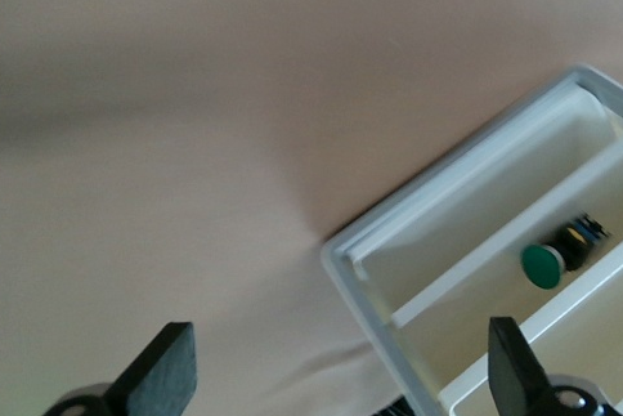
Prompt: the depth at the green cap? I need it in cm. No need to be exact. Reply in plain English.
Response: About 42 centimeters.

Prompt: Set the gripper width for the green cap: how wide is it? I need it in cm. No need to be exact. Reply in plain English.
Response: I'd estimate 3 centimeters.

